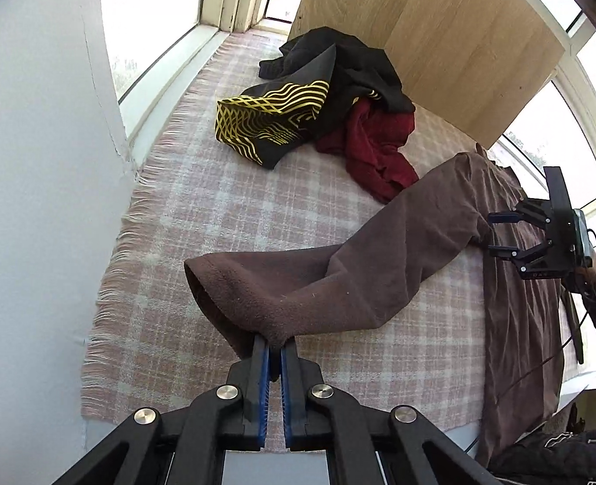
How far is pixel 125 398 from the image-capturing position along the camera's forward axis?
0.533 feet

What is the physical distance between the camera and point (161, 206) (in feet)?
0.786

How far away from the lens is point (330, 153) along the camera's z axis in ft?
1.063

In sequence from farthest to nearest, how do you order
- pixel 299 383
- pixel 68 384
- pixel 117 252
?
pixel 117 252, pixel 68 384, pixel 299 383

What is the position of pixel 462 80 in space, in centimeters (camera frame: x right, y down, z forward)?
(35.1, -34.8, 40.7)

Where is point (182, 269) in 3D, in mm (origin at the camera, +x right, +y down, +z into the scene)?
(-103, 23, 223)

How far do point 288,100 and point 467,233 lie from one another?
293mm

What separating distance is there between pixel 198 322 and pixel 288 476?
0.553ft

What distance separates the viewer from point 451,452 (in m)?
0.044

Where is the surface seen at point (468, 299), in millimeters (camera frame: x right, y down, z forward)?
(242, 72, 313)

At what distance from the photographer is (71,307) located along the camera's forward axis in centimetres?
14.4

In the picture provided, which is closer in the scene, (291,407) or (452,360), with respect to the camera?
(291,407)

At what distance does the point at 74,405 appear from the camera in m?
0.134

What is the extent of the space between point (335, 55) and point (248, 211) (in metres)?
0.213

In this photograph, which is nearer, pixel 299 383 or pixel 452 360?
pixel 299 383

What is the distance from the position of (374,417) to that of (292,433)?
2.5 cm

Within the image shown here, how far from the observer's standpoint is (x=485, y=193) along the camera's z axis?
407 millimetres

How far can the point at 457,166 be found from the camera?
40.3 centimetres

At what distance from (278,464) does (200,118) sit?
1.277 ft

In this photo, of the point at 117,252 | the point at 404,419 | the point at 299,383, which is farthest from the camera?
the point at 117,252

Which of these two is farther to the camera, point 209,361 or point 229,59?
point 229,59

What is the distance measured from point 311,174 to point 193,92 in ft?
0.672

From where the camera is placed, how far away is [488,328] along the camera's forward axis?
300 mm
